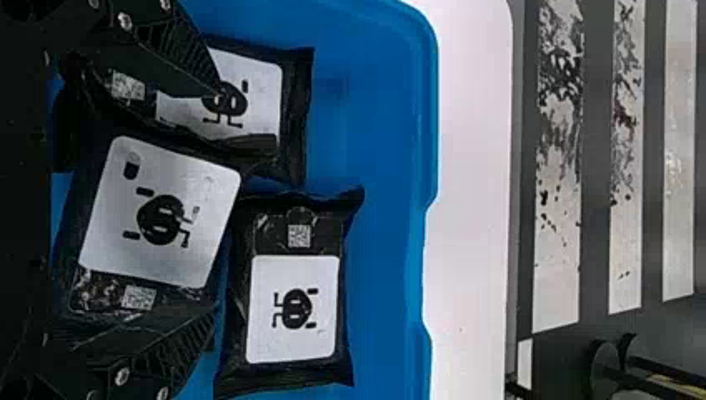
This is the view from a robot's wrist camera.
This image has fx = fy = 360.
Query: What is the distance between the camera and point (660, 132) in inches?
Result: about 94.6 inches
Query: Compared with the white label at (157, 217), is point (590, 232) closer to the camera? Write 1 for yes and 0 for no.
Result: 0
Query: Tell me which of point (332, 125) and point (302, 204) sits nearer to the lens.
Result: point (302, 204)
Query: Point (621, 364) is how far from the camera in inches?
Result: about 80.9 inches
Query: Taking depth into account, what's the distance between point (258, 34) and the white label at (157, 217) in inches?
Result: about 4.8 inches
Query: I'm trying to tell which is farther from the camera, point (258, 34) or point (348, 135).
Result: point (348, 135)
